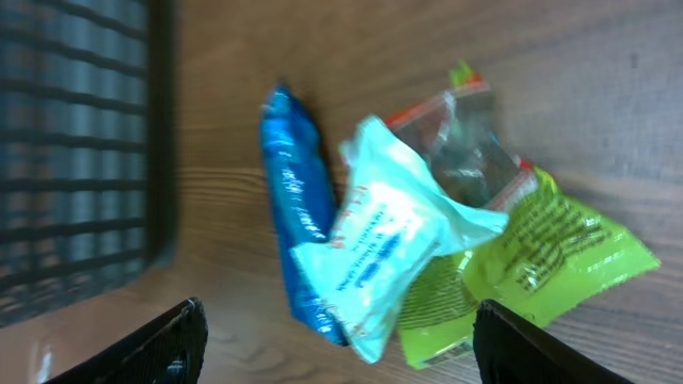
Measuring horizontal pixel position from the image's left edge, is the blue packet at (300, 185) farther from that edge than the green packet at (566, 254)?
Answer: no
To put the green packet at (566, 254) on the opposite side of the cream plastic packet at (401, 225) in the camera's view, should it be moved left or right?
Answer: left
Does the cream plastic packet at (401, 225) fall short of being as far from the camera as the blue packet at (300, 185)?
Answer: yes
Is `depth(the blue packet at (300, 185)) - depth(the cream plastic packet at (401, 225))` negative or positive?
Answer: positive
